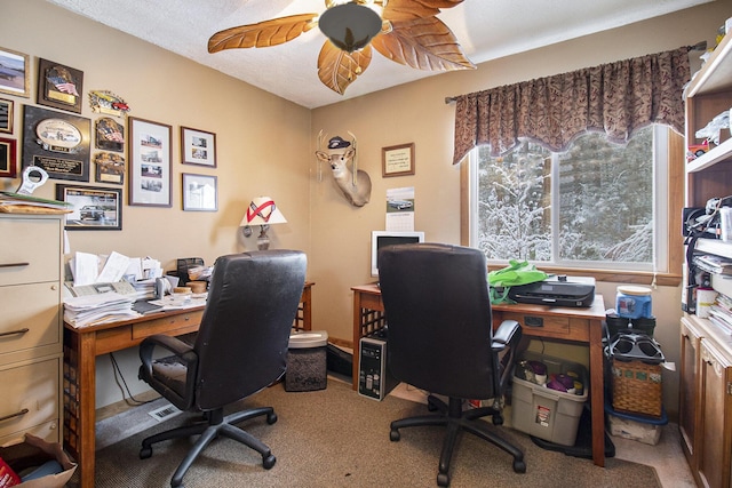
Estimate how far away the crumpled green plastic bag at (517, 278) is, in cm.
202.7
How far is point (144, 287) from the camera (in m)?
2.061
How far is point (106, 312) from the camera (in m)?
1.630
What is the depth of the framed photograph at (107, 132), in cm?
215.6
